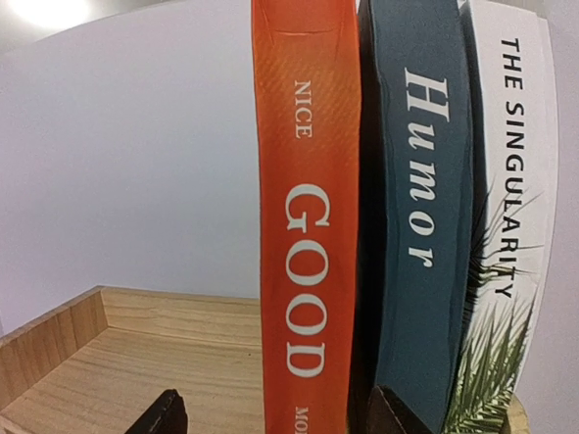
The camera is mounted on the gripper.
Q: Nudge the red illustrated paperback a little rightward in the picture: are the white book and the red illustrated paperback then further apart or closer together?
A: closer together
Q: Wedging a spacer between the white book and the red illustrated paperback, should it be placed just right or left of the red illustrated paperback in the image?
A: right
